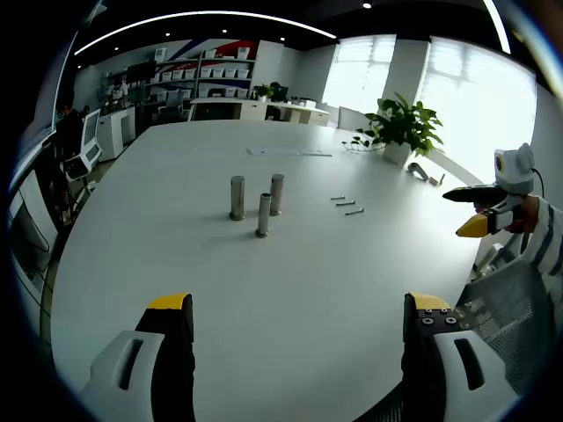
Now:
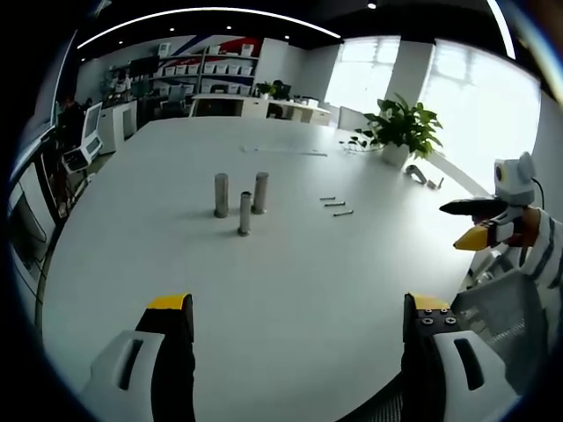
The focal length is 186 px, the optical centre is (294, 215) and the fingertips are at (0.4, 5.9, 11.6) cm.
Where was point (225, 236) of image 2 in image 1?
[242, 239]
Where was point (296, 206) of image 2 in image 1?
[308, 206]
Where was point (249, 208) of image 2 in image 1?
[268, 209]
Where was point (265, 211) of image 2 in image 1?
[280, 212]
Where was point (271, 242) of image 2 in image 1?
[287, 243]
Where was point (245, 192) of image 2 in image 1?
[265, 193]
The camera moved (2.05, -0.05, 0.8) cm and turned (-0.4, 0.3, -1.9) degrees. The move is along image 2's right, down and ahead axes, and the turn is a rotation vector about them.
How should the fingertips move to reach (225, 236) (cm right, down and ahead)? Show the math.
Match in image 1: (242, 239)
Lens distortion: too large to triangulate
Estimated depth ≈ 23.9 cm
Right of the camera ≈ -9.4 cm
Down from the camera ≈ 3.0 cm
From the fingertips = (right, down, depth) - fingertips = (-9.4, 3.0, 23.9) - (0.4, 5.9, 11.6) = (-9.8, -2.9, 12.3) cm
If I closed now, would that point be between the fingertips? no
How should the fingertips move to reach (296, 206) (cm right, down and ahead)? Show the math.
Match in image 1: (308, 206)
Lens distortion: small
Corrected for the turn = (308, 206) rotated by (0.4, -0.3, 1.9) degrees = (307, 205)
Disparity in x = 307 - 296 = 11 px
Pixels from centre = 307 - 294 = 13 px
Depth = (focal length × move right - pixels from centre × move ahead) / disparity = (186 × 2.05 - 13 × 0.8) / 11 = (381.3 - 10.4) / 11 = 370.9 / 11 = 33.7 cm
Right of the camera = (x - centre x) × depth / focal length = (296 - 294) × 33.7 / 186 = 0.4 cm
Down from the camera = (y - centre y) × depth / focal length = (206 - 215) × 33.7 / 186 = -1.6 cm
From the fingertips = (right, down, depth) - fingertips = (0.4, -1.6, 33.7) - (0.4, 5.9, 11.6) = (0.0, -7.5, 22.1) cm
If I closed now, would that point be between the fingertips? no
